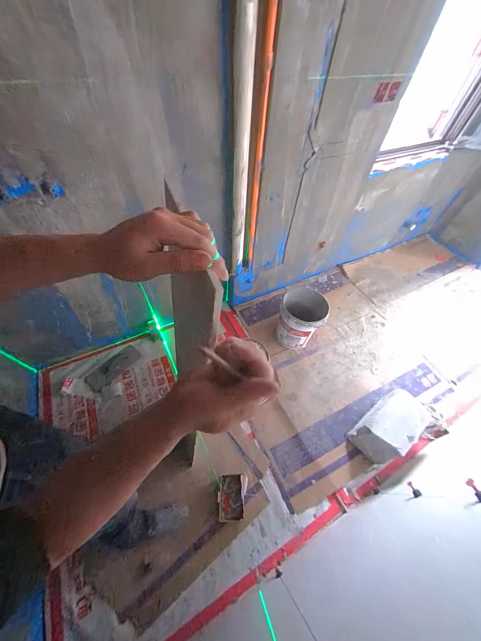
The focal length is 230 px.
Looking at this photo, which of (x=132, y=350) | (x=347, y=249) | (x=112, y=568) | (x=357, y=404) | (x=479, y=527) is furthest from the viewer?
(x=347, y=249)

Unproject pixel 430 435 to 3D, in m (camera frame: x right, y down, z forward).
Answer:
(1.189, 0.718, 1.433)

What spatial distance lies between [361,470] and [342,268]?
5.655 ft

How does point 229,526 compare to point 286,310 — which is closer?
point 229,526

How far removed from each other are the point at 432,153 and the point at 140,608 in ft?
11.09

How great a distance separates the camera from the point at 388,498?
1218mm

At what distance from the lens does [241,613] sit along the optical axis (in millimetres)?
913

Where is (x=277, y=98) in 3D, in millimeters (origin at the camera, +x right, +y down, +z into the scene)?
(158, -944, 971)

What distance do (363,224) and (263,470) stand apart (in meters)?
2.12

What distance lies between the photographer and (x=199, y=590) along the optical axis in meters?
1.07

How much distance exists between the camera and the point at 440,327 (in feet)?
6.74

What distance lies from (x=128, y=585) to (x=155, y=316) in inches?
57.30

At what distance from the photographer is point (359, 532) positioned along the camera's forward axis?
42.66 inches

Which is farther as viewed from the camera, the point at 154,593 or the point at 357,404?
the point at 357,404

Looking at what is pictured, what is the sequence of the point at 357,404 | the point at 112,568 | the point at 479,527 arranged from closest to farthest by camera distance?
the point at 479,527
the point at 112,568
the point at 357,404

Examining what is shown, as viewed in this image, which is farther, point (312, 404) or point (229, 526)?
point (312, 404)

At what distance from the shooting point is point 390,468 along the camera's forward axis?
1348mm

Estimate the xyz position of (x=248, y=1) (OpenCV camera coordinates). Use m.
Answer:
(0.025, -1.038, 0.743)

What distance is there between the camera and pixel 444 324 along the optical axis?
2.07m

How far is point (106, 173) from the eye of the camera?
3.317ft

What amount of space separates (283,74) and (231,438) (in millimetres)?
1813

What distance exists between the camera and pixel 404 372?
1.71 metres

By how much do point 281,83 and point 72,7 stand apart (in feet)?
2.35
